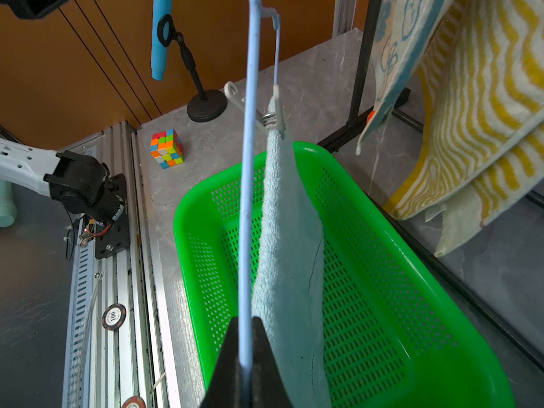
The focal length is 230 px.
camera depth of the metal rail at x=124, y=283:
403 mm
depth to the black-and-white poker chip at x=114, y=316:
371 mm
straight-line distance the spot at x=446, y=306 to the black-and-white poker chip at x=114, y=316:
471 mm
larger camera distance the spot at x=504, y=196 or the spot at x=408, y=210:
the spot at x=408, y=210
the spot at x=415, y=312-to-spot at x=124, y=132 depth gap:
334 mm
